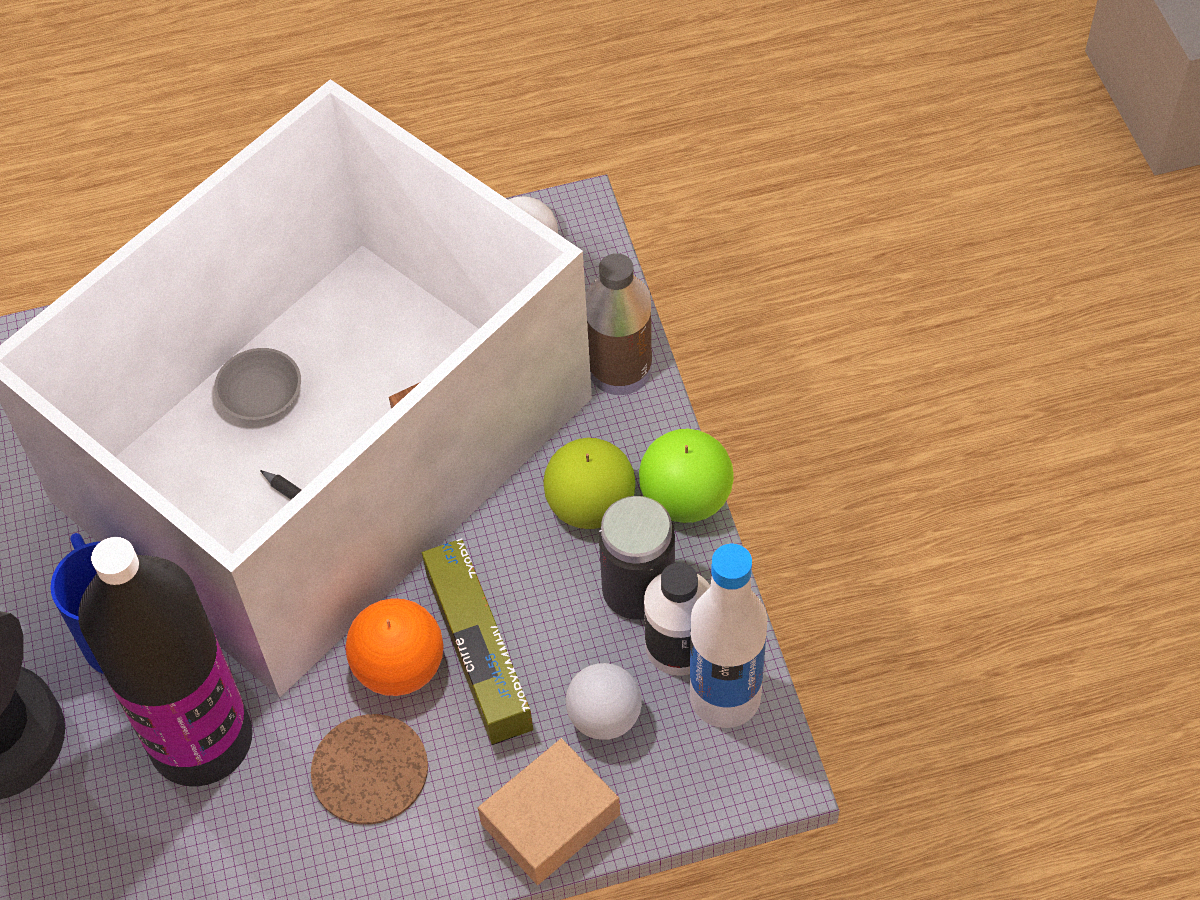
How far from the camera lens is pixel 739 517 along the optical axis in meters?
2.55

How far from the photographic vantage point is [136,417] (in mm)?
1827

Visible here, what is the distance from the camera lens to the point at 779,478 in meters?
2.58

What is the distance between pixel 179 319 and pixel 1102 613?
48.67 inches

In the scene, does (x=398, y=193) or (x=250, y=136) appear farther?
(x=250, y=136)

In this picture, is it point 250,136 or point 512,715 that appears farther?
point 250,136

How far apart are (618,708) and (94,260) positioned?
1.46 metres

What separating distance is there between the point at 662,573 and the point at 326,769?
0.33 metres

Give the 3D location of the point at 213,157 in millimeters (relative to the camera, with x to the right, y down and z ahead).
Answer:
(-558, -422, 2900)

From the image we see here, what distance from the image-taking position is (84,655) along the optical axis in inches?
67.41

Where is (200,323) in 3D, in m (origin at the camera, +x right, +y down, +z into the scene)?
(-0.362, -0.115, 1.822)

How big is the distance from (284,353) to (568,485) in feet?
1.05

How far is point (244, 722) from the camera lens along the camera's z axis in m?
1.66

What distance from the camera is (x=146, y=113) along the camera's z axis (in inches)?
116.14

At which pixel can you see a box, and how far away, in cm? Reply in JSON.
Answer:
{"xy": [549, 811], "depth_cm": 160.2}

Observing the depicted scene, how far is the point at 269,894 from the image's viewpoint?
5.286 ft

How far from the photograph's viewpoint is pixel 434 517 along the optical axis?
1741mm

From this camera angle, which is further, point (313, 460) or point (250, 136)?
point (250, 136)
